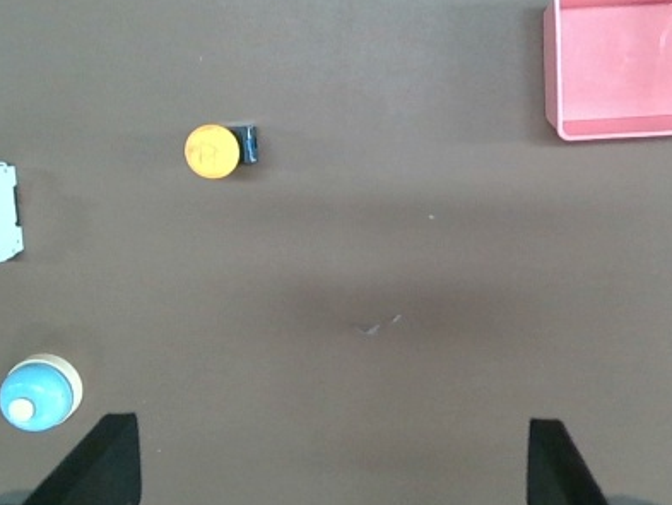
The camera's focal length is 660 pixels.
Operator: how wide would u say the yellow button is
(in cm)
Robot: Somewhere near 3.9cm.
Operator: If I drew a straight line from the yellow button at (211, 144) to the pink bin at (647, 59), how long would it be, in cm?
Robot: Looks like 34.9cm.
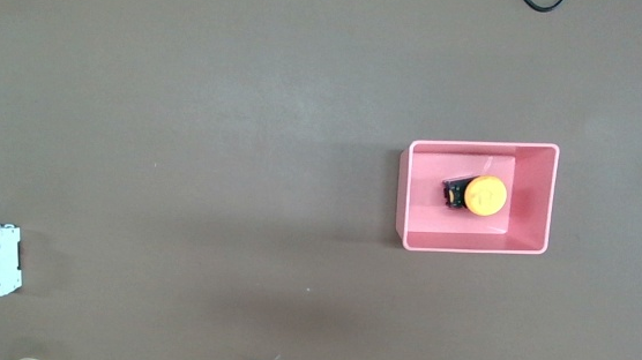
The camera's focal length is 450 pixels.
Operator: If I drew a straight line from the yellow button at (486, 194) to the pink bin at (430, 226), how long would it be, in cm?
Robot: Looks like 9.5cm.
